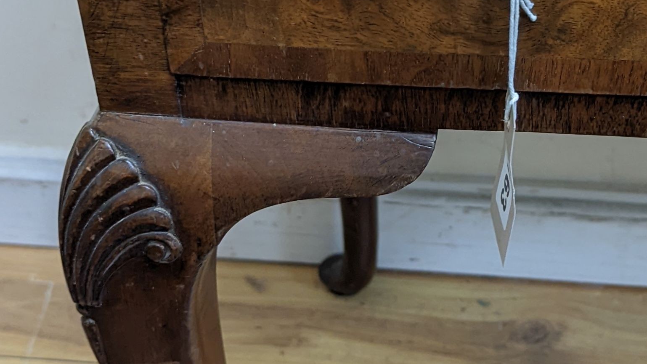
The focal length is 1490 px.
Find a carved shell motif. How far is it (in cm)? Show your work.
Position in the image: (108, 217)
Edge pixels: (102, 133), (102, 302)
Span in the image = 302 - 133 = 169 px
Real span ≈ 7.8 cm
Distance = focal length · real span / span in the image = 1490 · 7.8 / 169 = 68.8 cm
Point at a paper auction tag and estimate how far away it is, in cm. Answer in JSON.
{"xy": [509, 110], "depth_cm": 64.6}
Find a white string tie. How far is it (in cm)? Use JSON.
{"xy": [514, 27], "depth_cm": 61.7}
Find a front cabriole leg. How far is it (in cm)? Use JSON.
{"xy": [180, 351], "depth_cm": 72.6}
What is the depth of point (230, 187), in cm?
68.0
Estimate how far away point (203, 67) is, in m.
0.66
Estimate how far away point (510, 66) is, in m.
0.63
